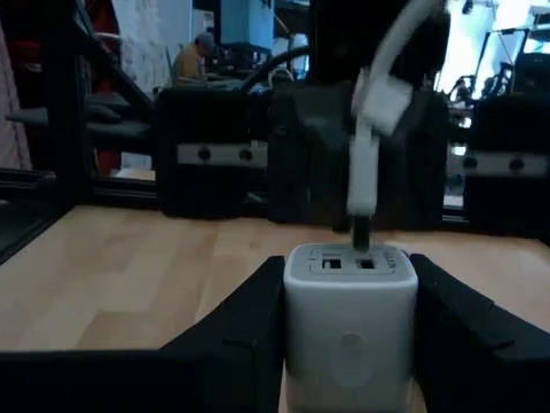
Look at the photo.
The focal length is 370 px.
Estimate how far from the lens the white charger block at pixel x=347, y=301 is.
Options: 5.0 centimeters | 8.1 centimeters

8.1 centimeters

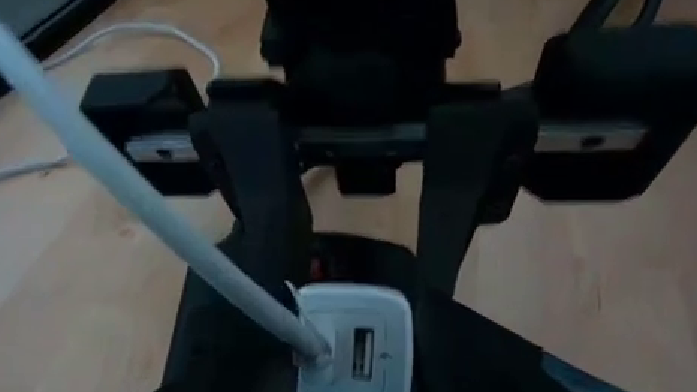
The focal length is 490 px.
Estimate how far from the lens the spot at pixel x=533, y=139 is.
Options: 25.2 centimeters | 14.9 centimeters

14.9 centimeters

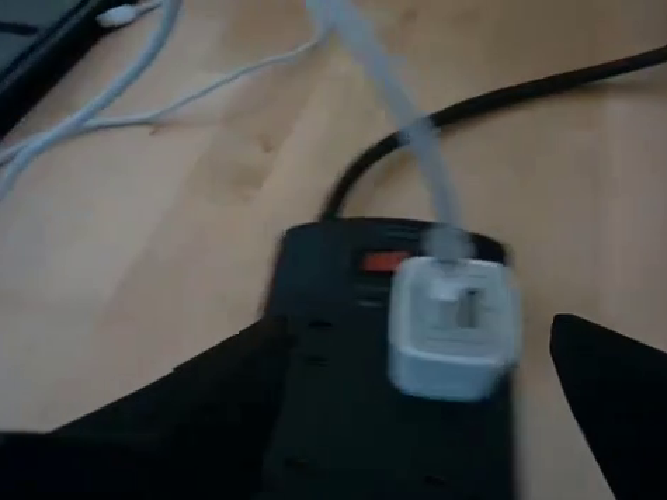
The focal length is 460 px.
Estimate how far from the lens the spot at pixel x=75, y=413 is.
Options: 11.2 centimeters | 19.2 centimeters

19.2 centimeters

